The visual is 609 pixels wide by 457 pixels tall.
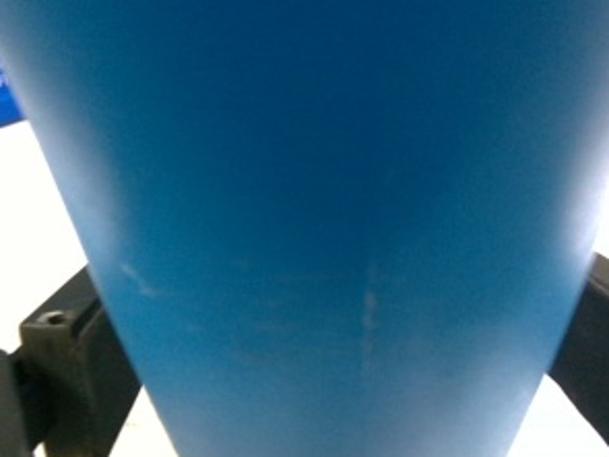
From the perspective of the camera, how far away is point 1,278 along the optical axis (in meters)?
0.20

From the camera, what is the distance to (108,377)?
72 millimetres

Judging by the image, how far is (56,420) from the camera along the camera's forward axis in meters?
0.07

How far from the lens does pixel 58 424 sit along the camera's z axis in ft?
0.23

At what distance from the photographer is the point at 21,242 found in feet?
0.71

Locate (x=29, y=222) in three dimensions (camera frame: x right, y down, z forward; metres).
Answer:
(-0.141, -0.003, 0.227)

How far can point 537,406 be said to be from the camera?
14.6 centimetres

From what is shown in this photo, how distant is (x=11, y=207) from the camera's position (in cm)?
23.7

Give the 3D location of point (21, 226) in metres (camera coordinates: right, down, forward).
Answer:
(-0.144, -0.001, 0.225)

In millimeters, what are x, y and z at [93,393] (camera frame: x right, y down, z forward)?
(-33, 26, 68)

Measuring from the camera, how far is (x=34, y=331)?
0.07m

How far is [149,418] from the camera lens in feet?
0.48
